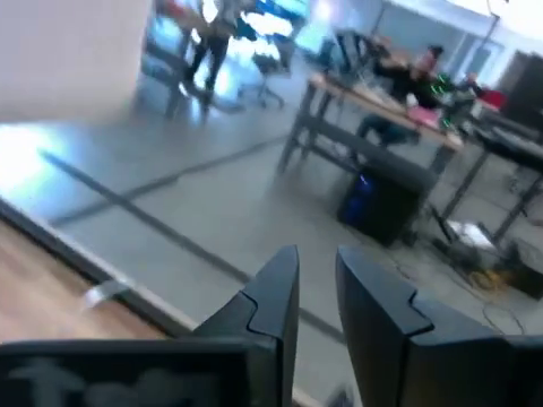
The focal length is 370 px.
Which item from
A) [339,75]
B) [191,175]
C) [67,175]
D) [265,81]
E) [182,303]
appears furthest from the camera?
[265,81]

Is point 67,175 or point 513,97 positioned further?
point 513,97

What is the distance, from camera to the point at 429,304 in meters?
0.07

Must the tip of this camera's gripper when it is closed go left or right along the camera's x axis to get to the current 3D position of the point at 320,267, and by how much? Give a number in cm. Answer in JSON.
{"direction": "right", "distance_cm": 29.3}

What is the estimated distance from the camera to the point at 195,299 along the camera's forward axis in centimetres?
174.5

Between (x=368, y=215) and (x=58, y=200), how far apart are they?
6.696 feet

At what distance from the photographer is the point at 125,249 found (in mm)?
1859

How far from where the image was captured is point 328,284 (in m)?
2.20

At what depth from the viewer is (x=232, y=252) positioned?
83.65 inches

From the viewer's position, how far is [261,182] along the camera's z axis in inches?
117.19

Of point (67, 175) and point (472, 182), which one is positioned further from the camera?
point (472, 182)

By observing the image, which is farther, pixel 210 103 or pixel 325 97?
pixel 210 103

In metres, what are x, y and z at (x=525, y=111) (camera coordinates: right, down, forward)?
(2.024, -0.735, 2.837)

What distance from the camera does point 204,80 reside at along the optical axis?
12.423 ft

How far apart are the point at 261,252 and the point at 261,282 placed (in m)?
2.15

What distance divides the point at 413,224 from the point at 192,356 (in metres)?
3.38

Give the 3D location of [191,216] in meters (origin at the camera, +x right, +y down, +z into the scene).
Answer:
(-0.481, 0.078, 2.282)

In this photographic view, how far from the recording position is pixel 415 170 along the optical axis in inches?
109.05

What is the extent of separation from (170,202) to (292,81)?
106.61 inches

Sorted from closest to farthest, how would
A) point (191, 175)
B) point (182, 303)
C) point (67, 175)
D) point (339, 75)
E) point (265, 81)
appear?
point (182, 303), point (67, 175), point (191, 175), point (339, 75), point (265, 81)

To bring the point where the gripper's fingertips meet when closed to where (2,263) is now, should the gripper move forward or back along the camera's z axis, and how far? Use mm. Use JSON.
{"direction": "forward", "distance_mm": 388}

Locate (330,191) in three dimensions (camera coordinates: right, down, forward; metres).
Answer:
(0.530, -0.107, 3.286)

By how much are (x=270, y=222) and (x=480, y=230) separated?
2.13m

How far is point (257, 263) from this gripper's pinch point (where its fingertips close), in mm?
2038

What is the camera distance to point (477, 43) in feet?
12.04

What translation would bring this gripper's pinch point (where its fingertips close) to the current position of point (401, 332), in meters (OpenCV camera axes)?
(0.006, 0.004, -0.046)

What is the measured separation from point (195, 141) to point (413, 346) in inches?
126.59
